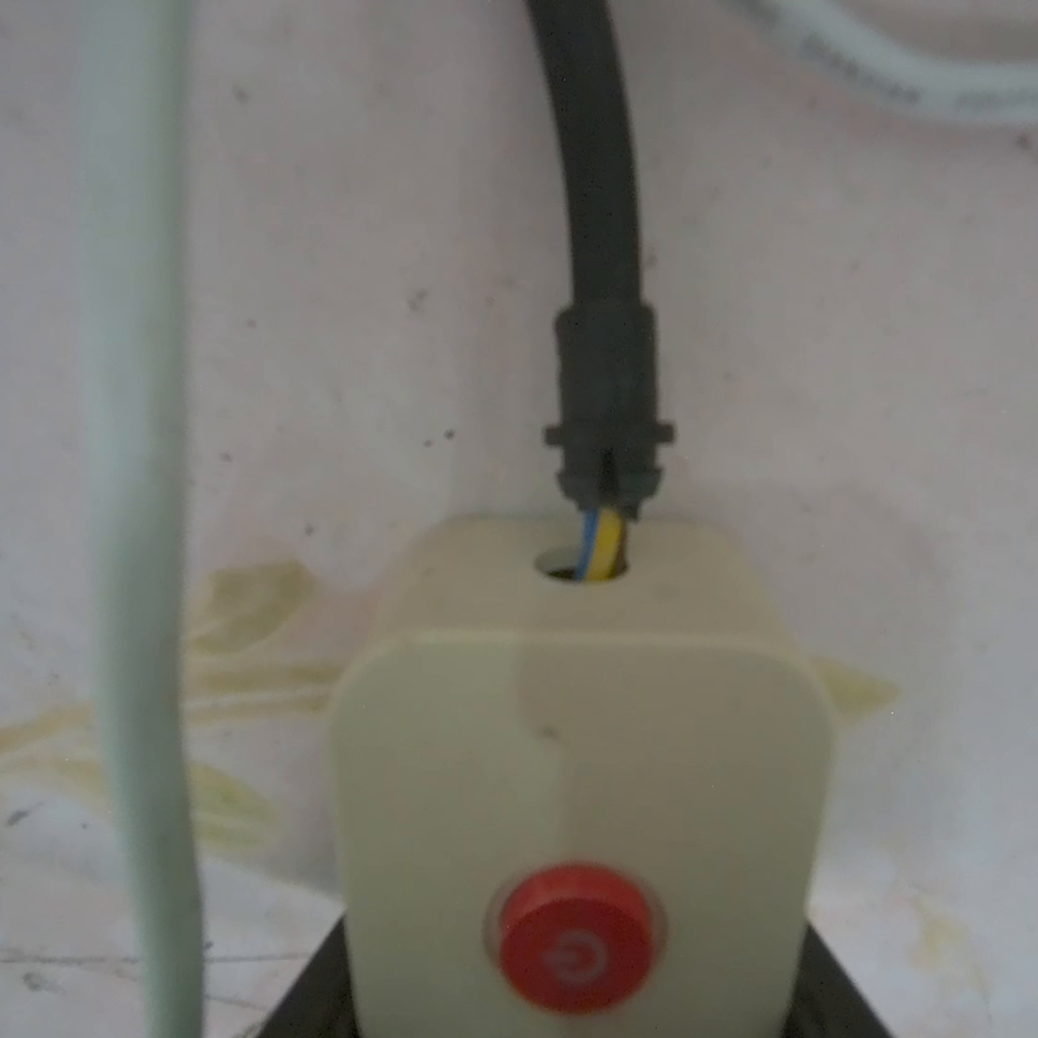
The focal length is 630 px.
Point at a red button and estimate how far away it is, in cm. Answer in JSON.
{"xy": [574, 934], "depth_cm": 6.6}
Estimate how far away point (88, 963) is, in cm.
10.3
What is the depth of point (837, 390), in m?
0.079
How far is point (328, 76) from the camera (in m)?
0.065
